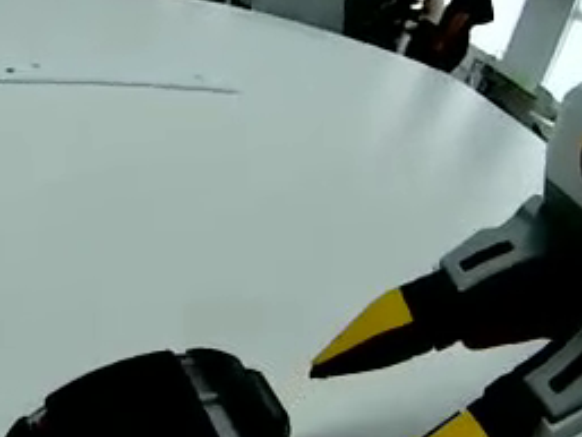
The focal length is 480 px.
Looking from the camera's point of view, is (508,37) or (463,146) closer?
(463,146)

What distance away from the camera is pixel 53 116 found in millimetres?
362

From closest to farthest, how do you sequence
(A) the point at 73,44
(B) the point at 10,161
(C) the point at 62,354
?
(C) the point at 62,354
(B) the point at 10,161
(A) the point at 73,44

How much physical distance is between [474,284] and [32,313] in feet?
0.657

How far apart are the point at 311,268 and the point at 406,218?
0.565ft

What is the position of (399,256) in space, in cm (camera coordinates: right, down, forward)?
(9.2, 3.1, 39.7)

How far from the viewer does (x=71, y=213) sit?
274 mm

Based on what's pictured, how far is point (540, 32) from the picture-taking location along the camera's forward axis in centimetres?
475.2

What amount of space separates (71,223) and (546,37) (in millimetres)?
5804

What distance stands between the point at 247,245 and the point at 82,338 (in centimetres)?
14.0

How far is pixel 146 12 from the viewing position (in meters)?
0.779

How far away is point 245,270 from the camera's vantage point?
0.989 ft

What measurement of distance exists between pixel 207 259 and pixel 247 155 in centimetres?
16.6

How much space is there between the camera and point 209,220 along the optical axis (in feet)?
1.077

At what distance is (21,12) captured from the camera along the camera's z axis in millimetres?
570

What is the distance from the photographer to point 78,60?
48.2 cm

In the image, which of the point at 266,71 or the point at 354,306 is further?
the point at 266,71

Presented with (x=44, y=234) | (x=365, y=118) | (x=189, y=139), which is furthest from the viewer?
(x=365, y=118)

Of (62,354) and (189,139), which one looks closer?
(62,354)

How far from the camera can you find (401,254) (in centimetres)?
40.2

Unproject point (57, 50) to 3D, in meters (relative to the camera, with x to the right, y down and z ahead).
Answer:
(-0.261, -0.199, 0.487)

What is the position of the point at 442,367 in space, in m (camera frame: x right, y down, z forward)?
(0.106, 0.097, 0.304)

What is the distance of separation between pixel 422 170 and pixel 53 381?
523 millimetres
